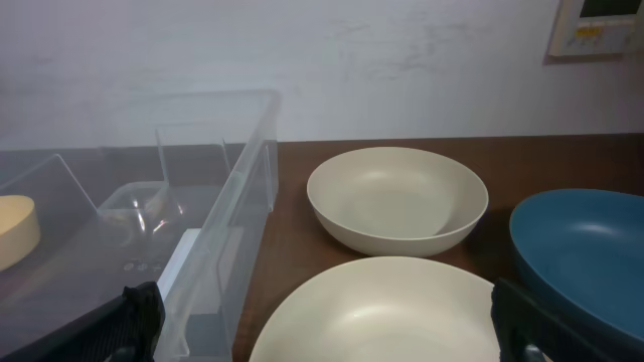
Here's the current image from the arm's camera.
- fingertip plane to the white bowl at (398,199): 31.3cm
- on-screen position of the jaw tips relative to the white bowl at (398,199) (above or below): below
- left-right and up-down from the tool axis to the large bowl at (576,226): right: 27.7cm; down: 12.1cm
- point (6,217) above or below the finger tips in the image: above
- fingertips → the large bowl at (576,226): 37.9cm
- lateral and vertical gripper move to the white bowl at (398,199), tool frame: right: 10.4cm; down: 13.3cm
